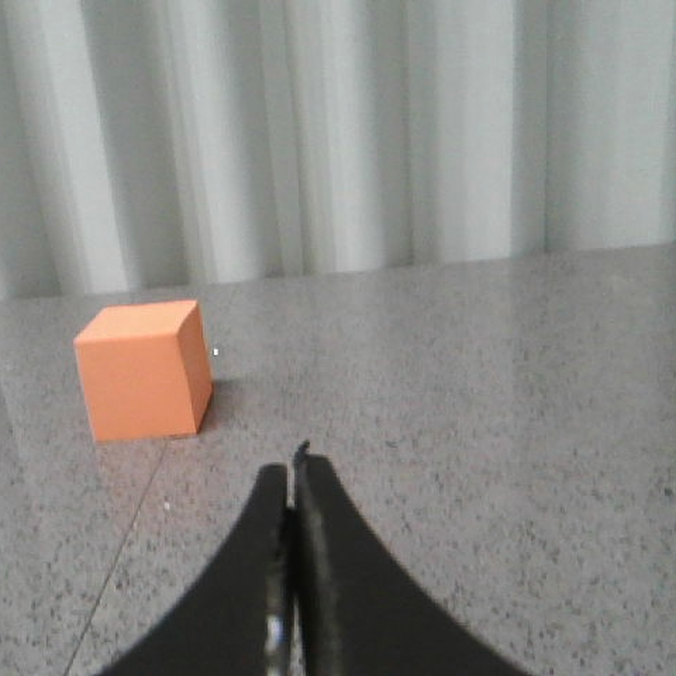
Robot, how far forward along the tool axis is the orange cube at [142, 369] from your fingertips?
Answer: Around 254 mm.
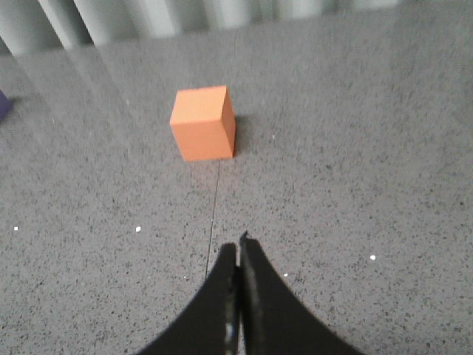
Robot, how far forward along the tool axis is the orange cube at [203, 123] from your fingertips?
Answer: Around 286 mm.
